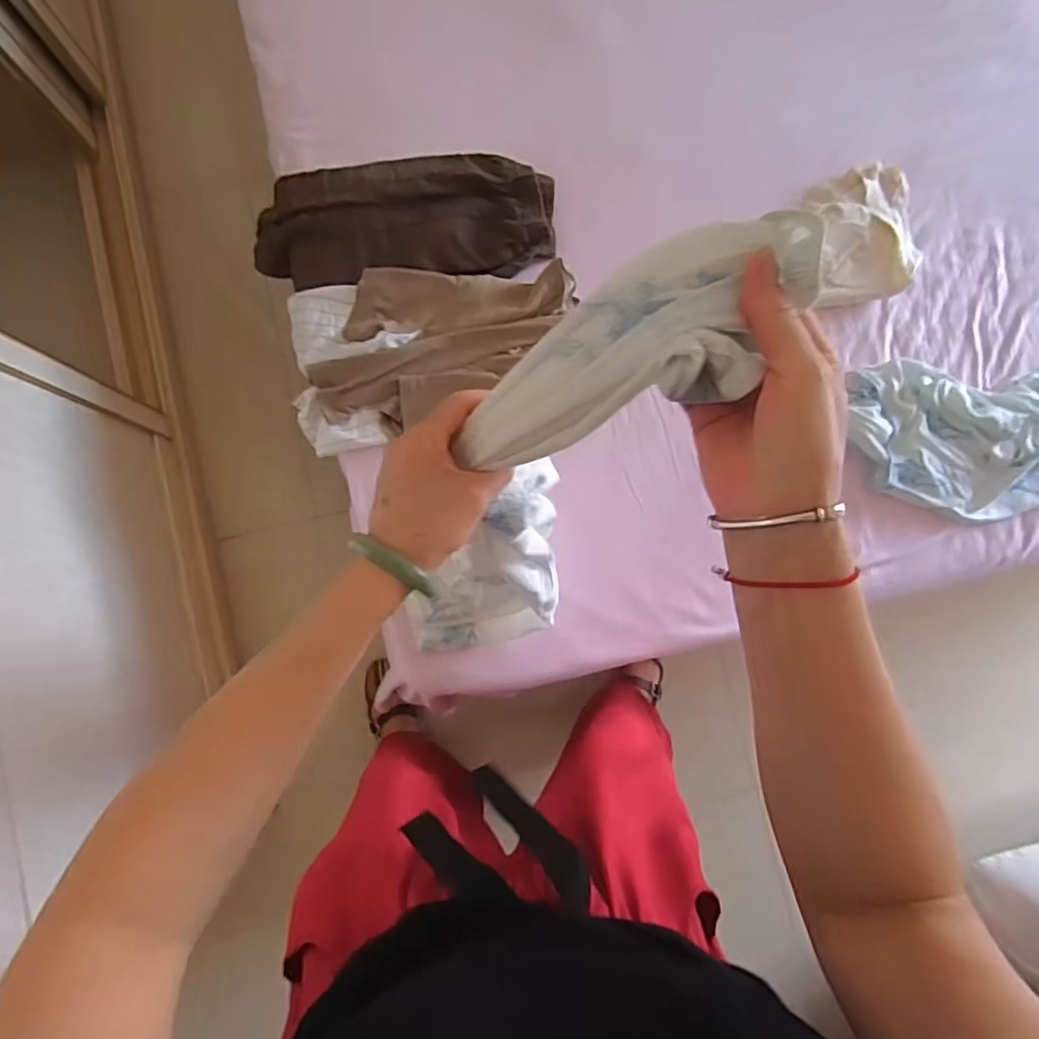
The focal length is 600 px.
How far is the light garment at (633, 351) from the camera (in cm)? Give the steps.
Opposite edges: (457, 460), (821, 223)
Real span ≈ 22.8 cm
Apparent span = sqrt((821 - 457)^2 + (460 - 223)^2) = 434 px
Distance from the camera = focal length * real span / apparent span = 600 * 22.8 / 434 = 31.5 cm
